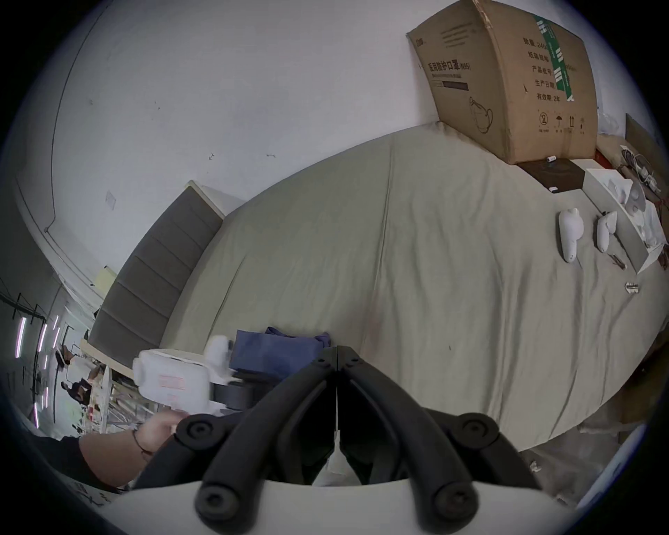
- How far away from the viewer does the spot at (x=481, y=390) sit?
- 17.4cm
- Please tell me the depth of the spot at (x=448, y=366) as seen from the camera.
- 21.5cm
- the depth at the spot at (x=328, y=117)?
- 80.4cm
- For this image, is the spot at (x=225, y=260) less than 60cm away from the camera? Return a boolean.
- False
- Please report the distance between the lens and the spot at (x=419, y=354).
- 24.5cm
